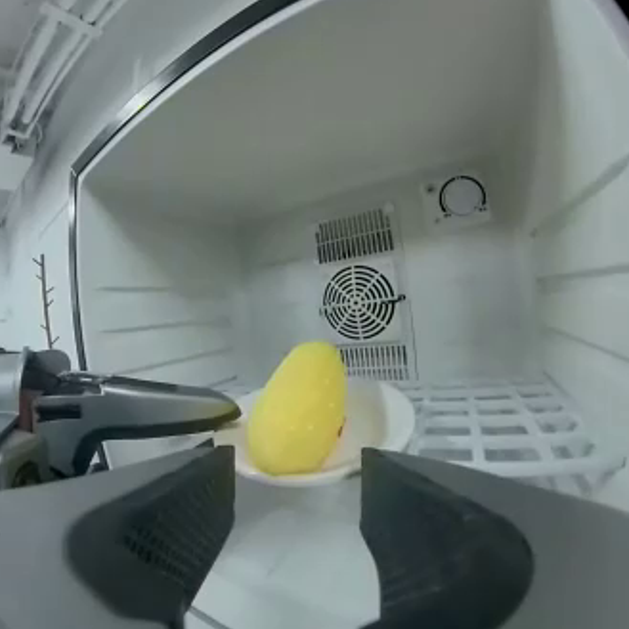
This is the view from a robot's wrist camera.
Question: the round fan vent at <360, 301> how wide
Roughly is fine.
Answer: About 0.08 metres

